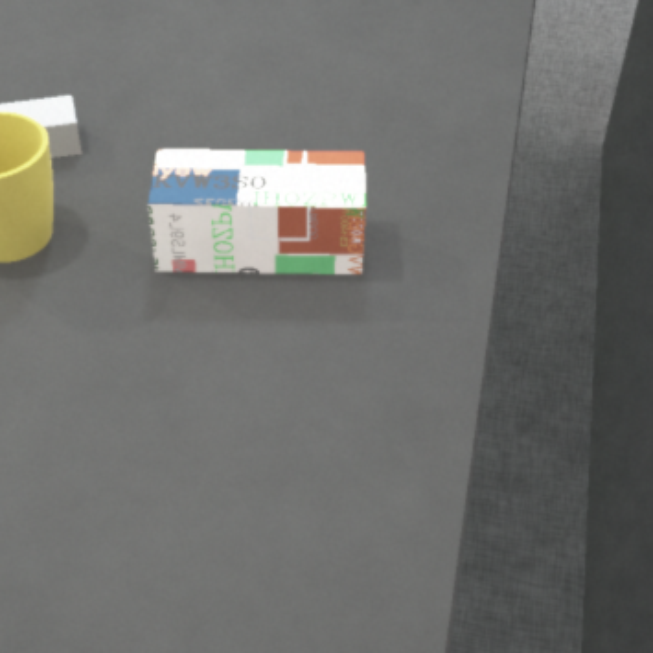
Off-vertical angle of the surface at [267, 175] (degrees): 90
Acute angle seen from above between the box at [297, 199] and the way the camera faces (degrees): 89
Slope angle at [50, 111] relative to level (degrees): 0
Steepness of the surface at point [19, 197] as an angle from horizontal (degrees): 86
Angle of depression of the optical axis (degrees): 43
